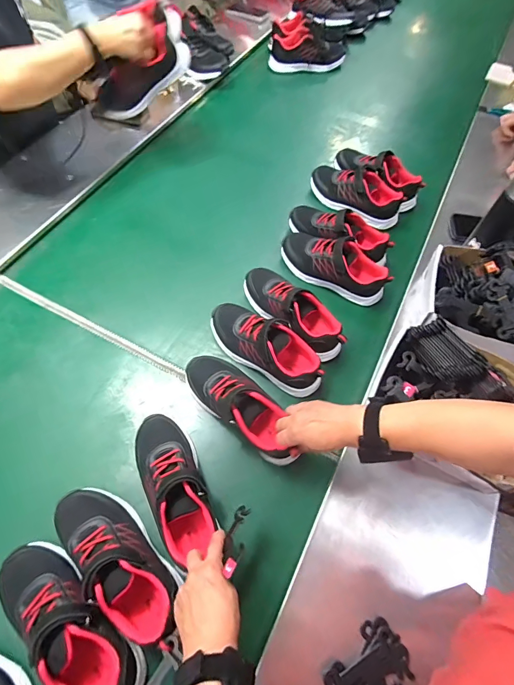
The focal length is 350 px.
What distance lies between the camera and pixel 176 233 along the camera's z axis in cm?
86.3

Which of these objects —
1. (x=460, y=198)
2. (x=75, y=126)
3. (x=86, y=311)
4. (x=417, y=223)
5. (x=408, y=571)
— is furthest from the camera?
(x=460, y=198)

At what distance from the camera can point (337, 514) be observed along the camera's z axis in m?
0.533

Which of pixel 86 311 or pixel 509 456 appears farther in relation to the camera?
pixel 86 311

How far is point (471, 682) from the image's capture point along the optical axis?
8.59 inches

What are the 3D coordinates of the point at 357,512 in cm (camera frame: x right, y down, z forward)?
(15.3, 26.1, 53.7)

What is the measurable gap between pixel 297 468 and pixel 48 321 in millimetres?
566

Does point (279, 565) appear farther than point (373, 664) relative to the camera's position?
Yes

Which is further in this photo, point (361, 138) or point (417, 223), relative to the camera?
point (361, 138)

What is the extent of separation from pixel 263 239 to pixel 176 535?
2.061ft

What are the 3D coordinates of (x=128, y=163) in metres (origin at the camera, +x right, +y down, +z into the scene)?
(-0.350, -0.488, 0.954)

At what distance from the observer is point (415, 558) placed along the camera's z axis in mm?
518

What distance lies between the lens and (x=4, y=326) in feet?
2.313

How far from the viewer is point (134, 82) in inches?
32.04

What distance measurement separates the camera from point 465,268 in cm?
67.1

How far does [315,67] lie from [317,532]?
4.805 feet

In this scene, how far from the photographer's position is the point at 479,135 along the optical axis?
1.167 m

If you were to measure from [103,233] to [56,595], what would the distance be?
0.721 m

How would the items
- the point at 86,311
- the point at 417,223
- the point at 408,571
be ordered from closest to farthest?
the point at 408,571 < the point at 86,311 < the point at 417,223

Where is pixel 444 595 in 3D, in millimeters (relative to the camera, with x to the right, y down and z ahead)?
(266, 358, 495)

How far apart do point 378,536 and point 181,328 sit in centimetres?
50.0

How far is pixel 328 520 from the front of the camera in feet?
1.735

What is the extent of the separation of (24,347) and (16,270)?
200mm
